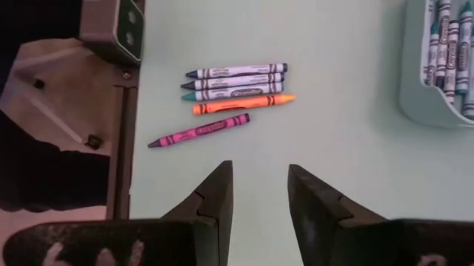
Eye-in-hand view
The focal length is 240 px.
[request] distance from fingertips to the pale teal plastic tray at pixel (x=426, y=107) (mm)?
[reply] 164 millimetres.
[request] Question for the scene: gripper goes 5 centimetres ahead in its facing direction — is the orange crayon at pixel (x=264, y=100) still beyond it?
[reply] Yes.
